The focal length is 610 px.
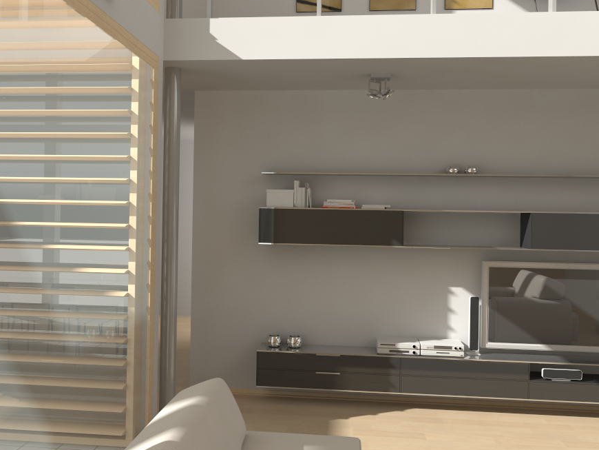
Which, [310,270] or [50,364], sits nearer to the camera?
[50,364]

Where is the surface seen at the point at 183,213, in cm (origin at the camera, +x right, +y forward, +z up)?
(-179, 935, 17)

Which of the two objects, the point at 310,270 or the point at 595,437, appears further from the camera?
the point at 310,270

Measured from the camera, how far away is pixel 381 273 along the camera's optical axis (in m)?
5.35

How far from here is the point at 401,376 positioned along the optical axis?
16.6 ft

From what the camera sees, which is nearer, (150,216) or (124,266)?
(124,266)

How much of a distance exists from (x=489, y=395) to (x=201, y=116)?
339 cm

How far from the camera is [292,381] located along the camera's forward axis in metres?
5.13

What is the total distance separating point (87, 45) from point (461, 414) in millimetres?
3960

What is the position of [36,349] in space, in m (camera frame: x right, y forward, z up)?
(-1.16, 2.66, -0.55)

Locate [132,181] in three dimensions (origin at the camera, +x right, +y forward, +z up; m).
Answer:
(-1.05, 3.80, 0.27)

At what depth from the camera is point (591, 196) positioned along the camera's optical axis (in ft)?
17.0

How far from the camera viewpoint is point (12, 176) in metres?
2.43

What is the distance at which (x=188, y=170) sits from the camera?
367 inches

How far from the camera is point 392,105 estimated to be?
5.31 meters

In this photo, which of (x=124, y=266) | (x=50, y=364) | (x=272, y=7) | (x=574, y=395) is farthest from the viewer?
(x=272, y=7)

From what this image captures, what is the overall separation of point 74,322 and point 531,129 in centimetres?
400

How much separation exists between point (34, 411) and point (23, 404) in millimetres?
104

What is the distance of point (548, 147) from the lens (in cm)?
521

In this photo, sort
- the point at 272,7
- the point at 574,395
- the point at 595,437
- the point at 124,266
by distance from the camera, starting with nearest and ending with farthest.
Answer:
the point at 124,266 < the point at 595,437 < the point at 574,395 < the point at 272,7

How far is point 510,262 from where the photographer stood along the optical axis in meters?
5.17

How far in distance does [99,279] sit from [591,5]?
4.53 m

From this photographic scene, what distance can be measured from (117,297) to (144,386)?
0.86 metres
